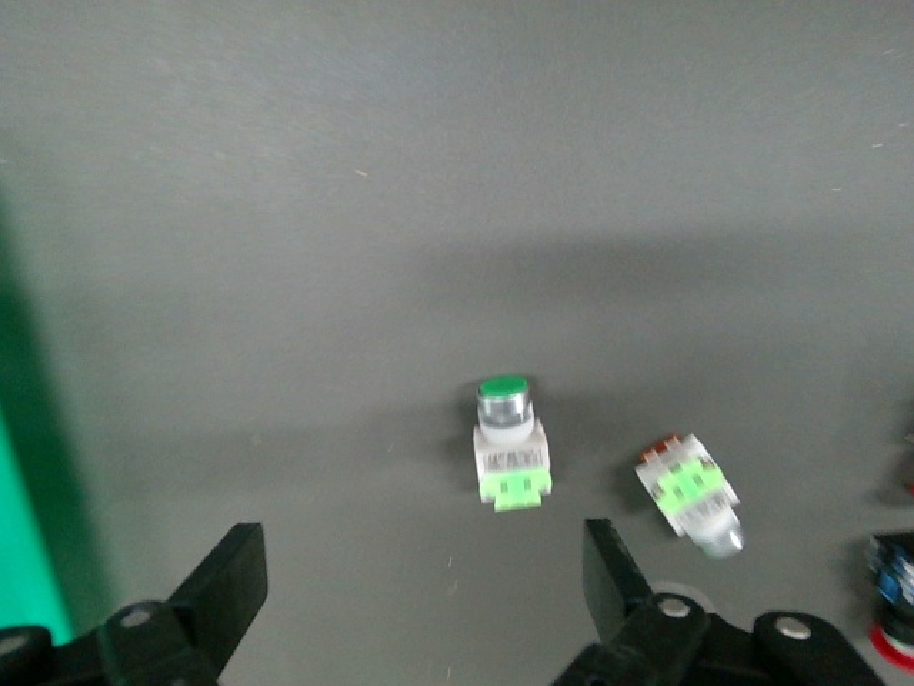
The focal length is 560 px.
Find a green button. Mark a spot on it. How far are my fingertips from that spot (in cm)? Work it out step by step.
Where the fingertips would meet: at (426, 558), depth ≈ 16.4 cm
Green button: at (500, 386), depth ≈ 28.0 cm
Ahead = object depth − fingertip depth = 28.0 − 16.4 = 11.6 cm
Right of the fingertips ≈ 3.0 cm
Down from the fingertips ≈ -4.3 cm
Distance = √(ahead² + right² + down²) = √(11.6² + 3.0² + (-4.3)²) = 12.7 cm
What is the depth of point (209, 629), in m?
0.118
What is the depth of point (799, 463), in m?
0.311
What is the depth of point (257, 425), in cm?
29.7
